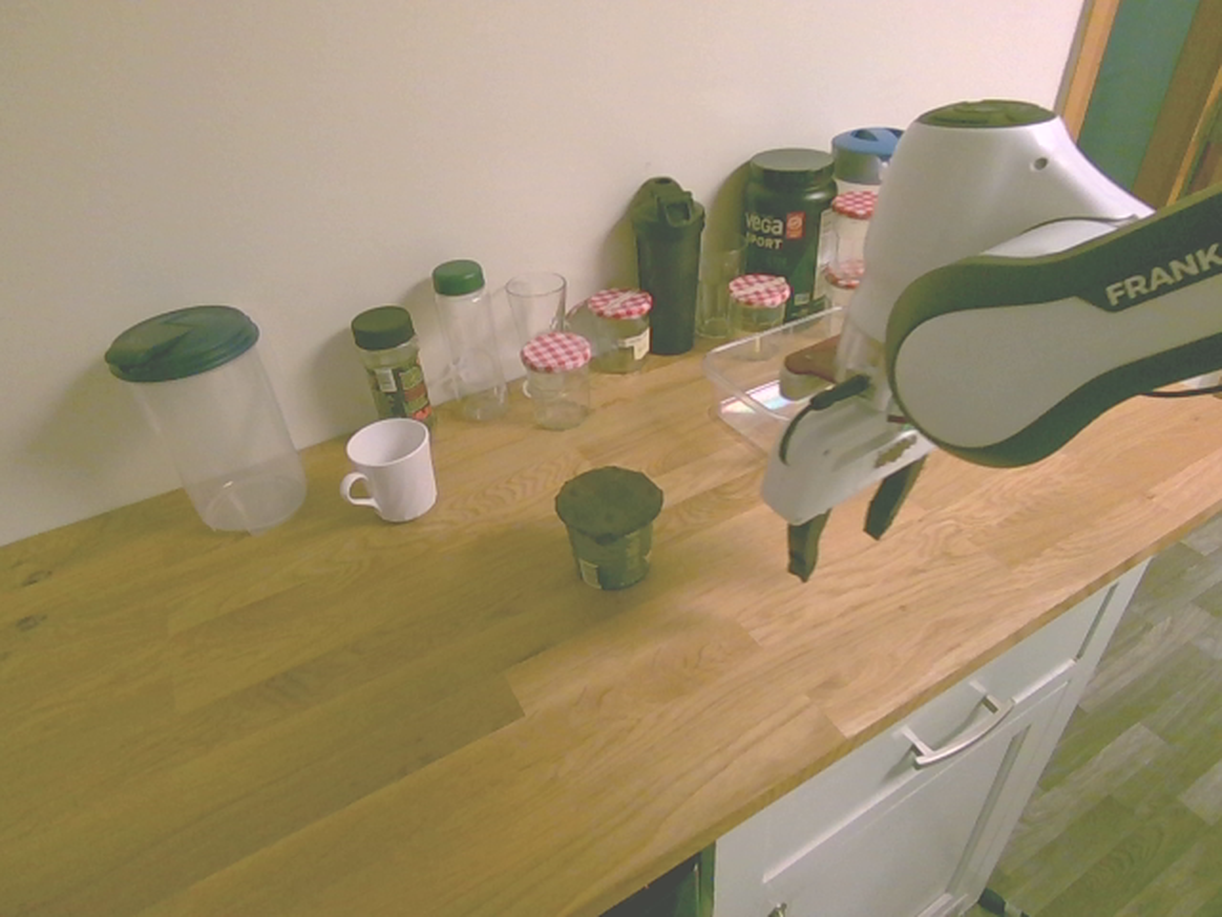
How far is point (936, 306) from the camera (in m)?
0.330
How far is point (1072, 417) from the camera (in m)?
0.307
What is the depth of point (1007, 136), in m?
0.367
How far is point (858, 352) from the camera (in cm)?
46.7
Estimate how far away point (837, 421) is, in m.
0.470
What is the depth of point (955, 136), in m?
0.378
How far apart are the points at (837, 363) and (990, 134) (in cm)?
16.2
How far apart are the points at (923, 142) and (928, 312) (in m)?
0.118
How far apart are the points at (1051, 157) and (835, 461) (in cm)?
20.6
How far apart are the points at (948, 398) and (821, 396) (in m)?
0.131
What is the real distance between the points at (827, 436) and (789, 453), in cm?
2.6
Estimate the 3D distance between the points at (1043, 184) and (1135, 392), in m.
0.138
